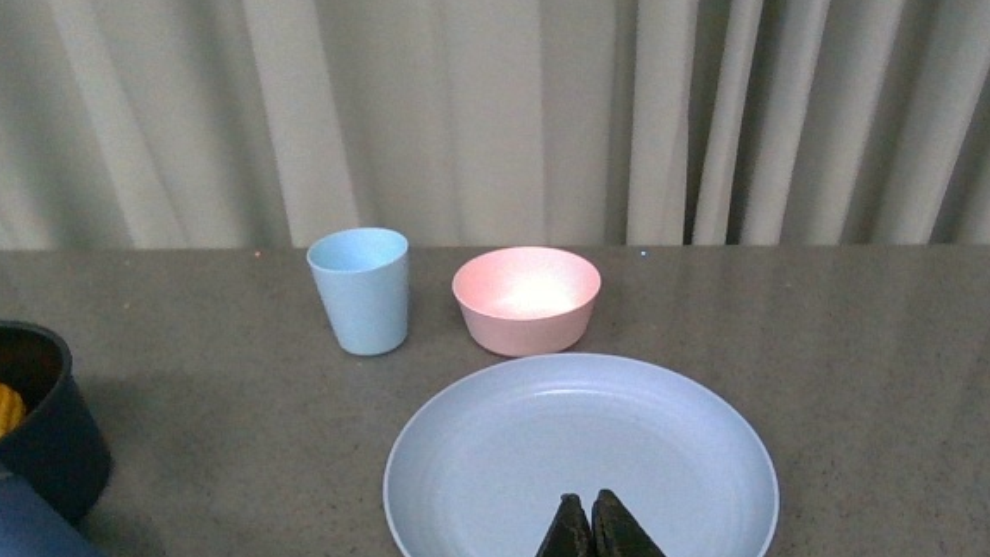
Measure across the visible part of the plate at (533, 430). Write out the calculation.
True size ~ 22.3 cm
Opposite edges: (383, 500), (773, 469)
Size in pixels = sqrt((773 - 383)**2 + (500 - 469)**2) = 391 px
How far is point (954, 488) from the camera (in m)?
0.421
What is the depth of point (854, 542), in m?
0.387
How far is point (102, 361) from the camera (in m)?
0.554
